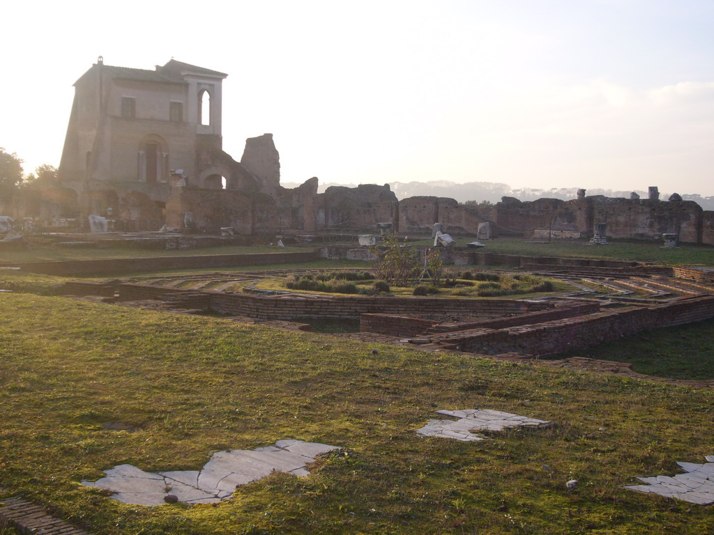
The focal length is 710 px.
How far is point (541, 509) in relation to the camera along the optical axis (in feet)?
9.43

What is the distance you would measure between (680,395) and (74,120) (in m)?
40.9

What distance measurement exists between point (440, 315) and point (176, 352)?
487cm

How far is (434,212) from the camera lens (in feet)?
107

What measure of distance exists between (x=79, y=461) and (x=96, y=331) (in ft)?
11.8

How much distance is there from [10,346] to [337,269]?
39.2 feet

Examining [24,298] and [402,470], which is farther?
[24,298]

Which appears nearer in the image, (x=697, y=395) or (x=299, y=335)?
(x=697, y=395)

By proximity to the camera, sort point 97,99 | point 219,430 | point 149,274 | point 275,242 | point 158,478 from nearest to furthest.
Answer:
point 158,478, point 219,430, point 149,274, point 275,242, point 97,99

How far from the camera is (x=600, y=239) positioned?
2397 cm

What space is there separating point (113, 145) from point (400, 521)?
38377 mm

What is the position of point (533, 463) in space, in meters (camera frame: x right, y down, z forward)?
(0.83, 0.93, 3.37)

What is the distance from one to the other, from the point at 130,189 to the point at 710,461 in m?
35.8

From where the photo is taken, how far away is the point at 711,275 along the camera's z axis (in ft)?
47.2

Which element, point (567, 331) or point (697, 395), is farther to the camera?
point (567, 331)

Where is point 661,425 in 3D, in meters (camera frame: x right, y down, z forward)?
(1.78, 0.93, 4.18)

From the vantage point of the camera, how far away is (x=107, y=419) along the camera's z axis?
3.89m

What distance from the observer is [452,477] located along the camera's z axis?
10.4ft

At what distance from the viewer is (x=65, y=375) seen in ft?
15.6

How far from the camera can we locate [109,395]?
14.2 feet

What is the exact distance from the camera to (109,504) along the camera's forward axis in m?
2.77

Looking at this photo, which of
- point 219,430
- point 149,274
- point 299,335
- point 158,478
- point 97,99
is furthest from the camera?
point 97,99

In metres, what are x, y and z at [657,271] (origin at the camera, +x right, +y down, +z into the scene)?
(7.01, 0.09, 16.62)
